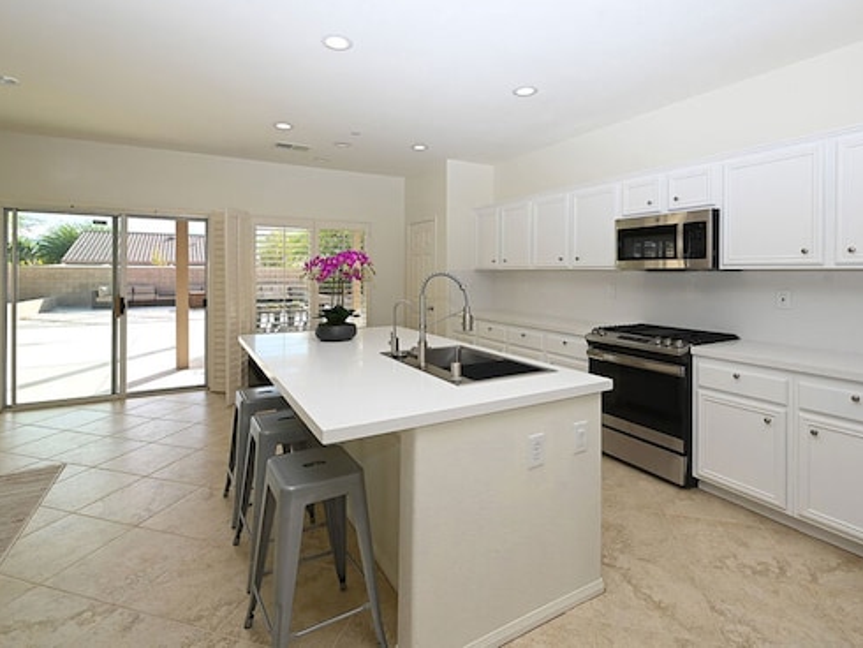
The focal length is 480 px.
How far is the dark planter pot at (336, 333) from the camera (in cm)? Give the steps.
Edges: (315, 332), (357, 331)
Physical size ≈ 27.2 cm
Apparent size = √((357 − 315)² + (332 − 331)²) = 42 px
Distance from the camera = focal length × physical size / apparent size = 480 × 27.2 / 42 = 310.9 cm
